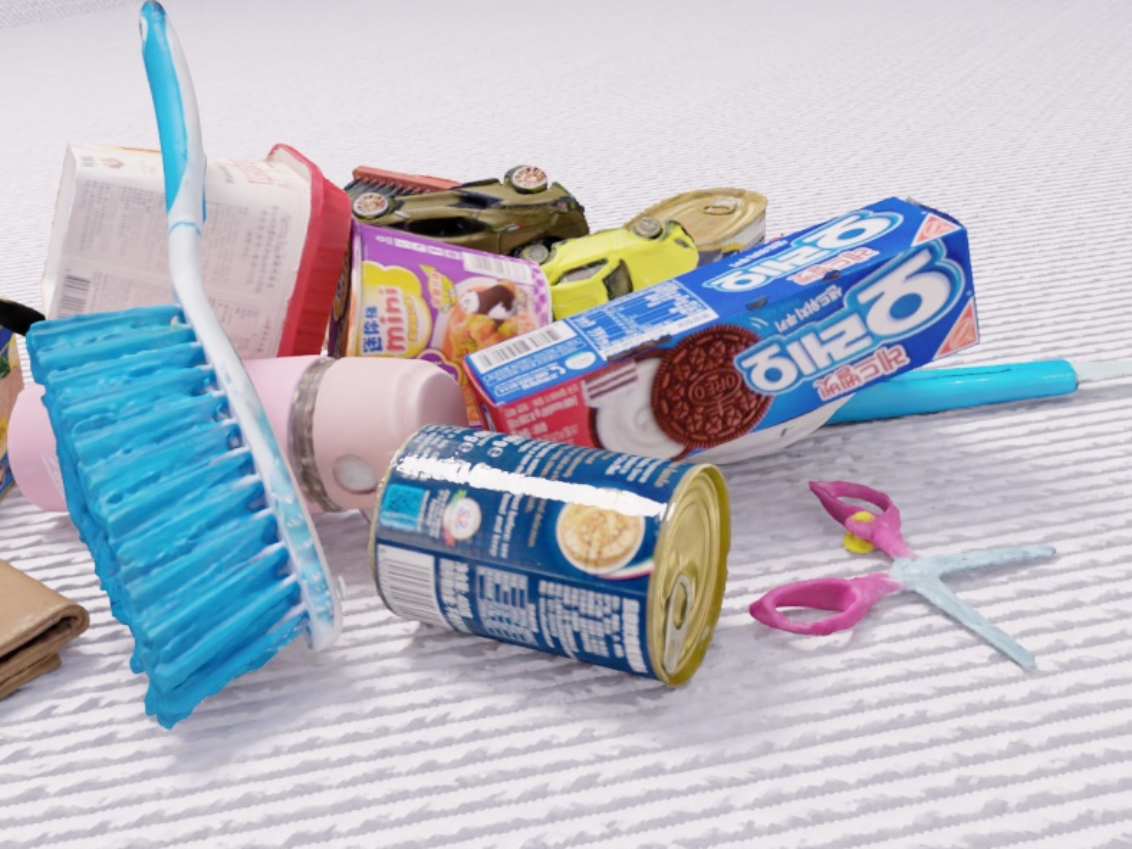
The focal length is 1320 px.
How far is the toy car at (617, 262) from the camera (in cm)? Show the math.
Edges: (549, 288), (691, 236)
Actual size across the line of sight ≈ 7.9 cm
Size in pixels = sqrt((691 - 549)^2 + (288 - 236)^2) = 151 px
Distance from the camera = focal length * actual size / size in pixels = 1320 * 7.9 / 151 = 69.1 cm
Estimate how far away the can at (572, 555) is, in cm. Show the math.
Edges: (372, 525), (726, 580)
Actual size across the line of sight ≈ 12.8 cm
Size in pixels = sqrt((726 - 372)^2 + (580 - 525)^2) = 358 px
Distance from the camera = focal length * actual size / size in pixels = 1320 * 12.8 / 358 = 47.2 cm
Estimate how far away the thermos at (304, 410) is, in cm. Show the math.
Edges: (9, 424), (467, 424)
Actual size across the line of sight ≈ 19.7 cm
Size in pixels = 467 - 9 = 458 px
Distance from the camera = focal length * actual size / size in pixels = 1320 * 19.7 / 458 = 56.8 cm
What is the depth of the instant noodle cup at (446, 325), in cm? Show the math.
Edges: (348, 274), (551, 321)
Actual size across the line of sight ≈ 10.2 cm
Size in pixels = sqrt((551 - 348)^2 + (321 - 274)^2) = 208 px
Distance from the camera = focal length * actual size / size in pixels = 1320 * 10.2 / 208 = 64.7 cm
